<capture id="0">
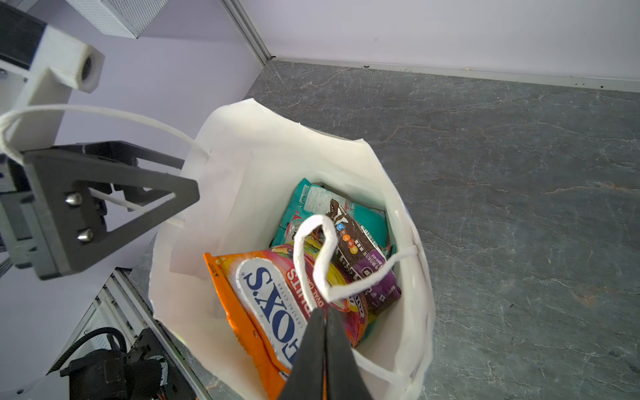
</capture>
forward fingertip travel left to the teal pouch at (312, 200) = 194mm
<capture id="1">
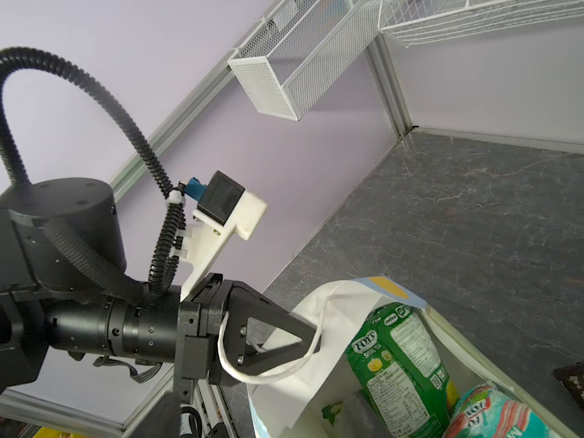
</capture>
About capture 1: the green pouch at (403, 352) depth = 274mm
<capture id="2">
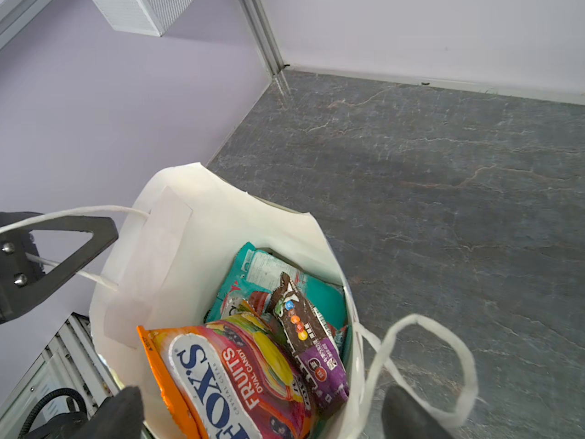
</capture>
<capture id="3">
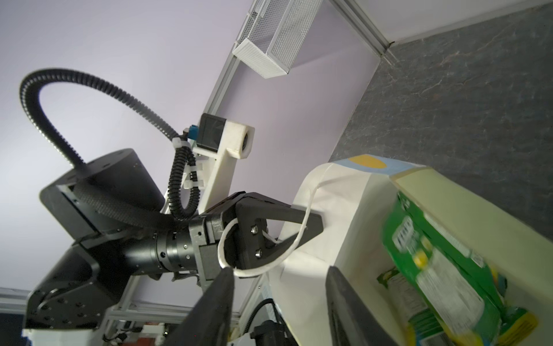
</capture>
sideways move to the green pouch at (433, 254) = 139mm to the right
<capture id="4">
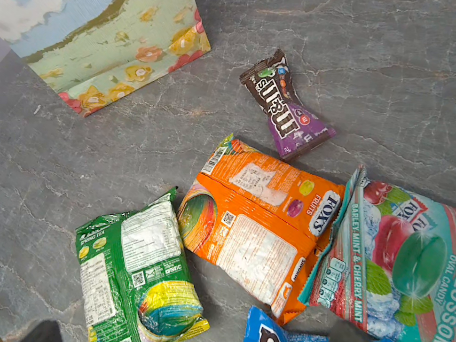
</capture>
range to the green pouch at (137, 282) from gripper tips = 226mm
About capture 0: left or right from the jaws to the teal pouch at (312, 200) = Left
